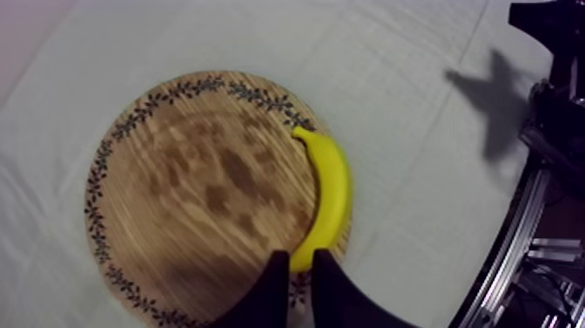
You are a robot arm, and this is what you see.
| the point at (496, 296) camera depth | 346 mm |
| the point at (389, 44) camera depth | 414 mm |
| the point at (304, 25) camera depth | 428 mm |
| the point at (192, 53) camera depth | 438 mm |
